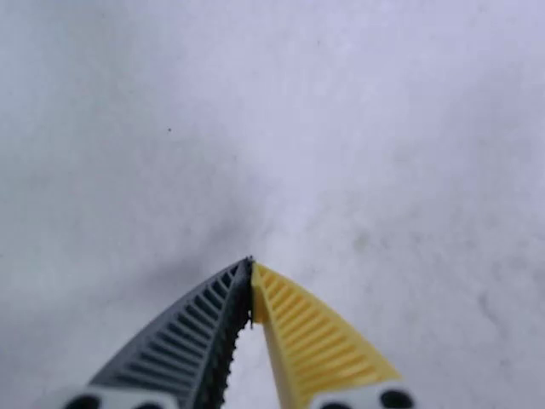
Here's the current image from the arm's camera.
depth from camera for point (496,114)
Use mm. Approximately 144 mm
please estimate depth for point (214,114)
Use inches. Approximately 5.4 in
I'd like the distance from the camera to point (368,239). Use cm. Approximately 13.8 cm
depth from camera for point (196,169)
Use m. Approximately 0.136 m
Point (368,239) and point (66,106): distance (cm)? Approximately 11.6 cm
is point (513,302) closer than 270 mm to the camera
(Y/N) Y
